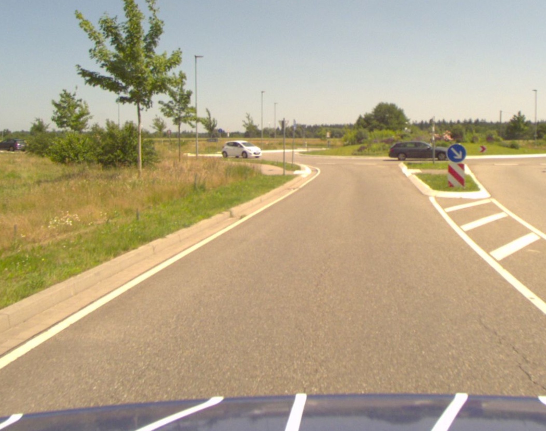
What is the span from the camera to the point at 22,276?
243 inches

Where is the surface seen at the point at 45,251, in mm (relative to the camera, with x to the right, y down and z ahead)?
(-3451, 517, 7607)

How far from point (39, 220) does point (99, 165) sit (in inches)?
510

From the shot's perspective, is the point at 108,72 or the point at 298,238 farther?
the point at 108,72

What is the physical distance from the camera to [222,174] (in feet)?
63.4

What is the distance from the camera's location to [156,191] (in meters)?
13.3

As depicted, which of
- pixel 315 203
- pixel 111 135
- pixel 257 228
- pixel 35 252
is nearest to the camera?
pixel 35 252

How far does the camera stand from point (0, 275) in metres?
6.12

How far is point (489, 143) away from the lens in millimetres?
42818

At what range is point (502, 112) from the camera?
7321 centimetres

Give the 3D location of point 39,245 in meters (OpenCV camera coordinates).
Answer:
(-3.65, 0.43, 7.81)

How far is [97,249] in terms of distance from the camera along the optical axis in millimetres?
7618

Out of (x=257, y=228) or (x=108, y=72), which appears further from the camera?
(x=108, y=72)

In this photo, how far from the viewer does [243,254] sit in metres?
7.78

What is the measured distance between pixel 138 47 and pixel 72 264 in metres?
9.65

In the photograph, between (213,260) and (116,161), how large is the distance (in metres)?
16.1

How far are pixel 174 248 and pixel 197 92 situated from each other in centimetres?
2956

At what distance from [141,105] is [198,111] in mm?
16024

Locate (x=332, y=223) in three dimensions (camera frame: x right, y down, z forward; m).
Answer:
(1.36, 0.13, 10.60)

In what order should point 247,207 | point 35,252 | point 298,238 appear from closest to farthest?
point 35,252, point 298,238, point 247,207

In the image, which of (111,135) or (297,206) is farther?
(111,135)

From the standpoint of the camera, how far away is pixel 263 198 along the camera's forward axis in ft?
49.2

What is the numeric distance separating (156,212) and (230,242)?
3.40m
